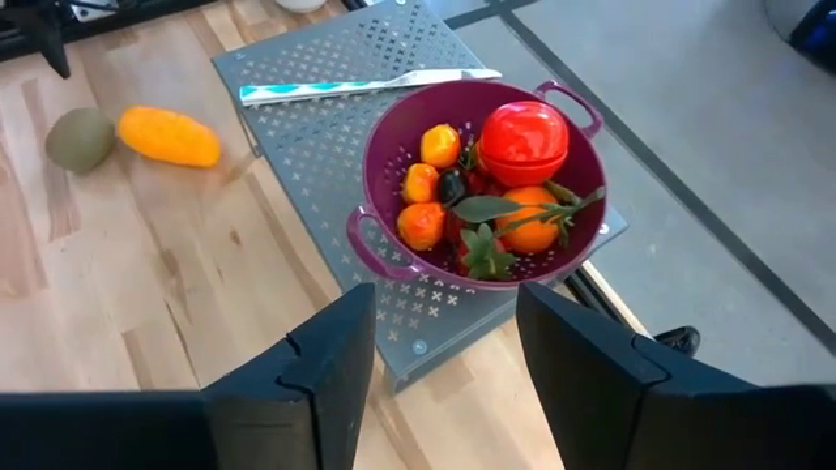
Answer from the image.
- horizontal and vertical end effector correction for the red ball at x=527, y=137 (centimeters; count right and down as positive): [+5.5, -2.0]
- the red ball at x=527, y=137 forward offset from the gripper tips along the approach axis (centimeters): 16.0
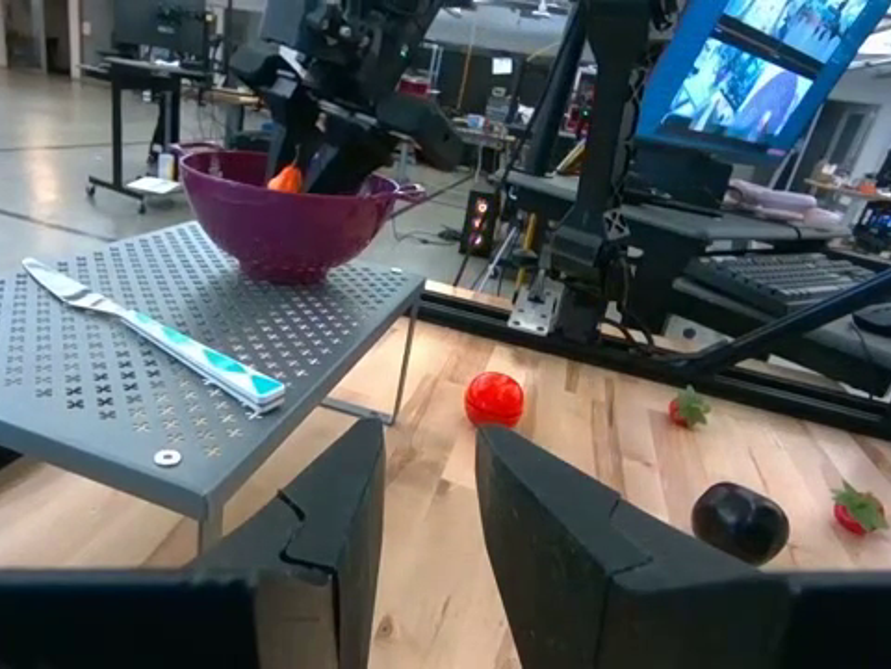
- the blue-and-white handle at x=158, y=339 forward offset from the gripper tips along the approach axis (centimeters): 19.4
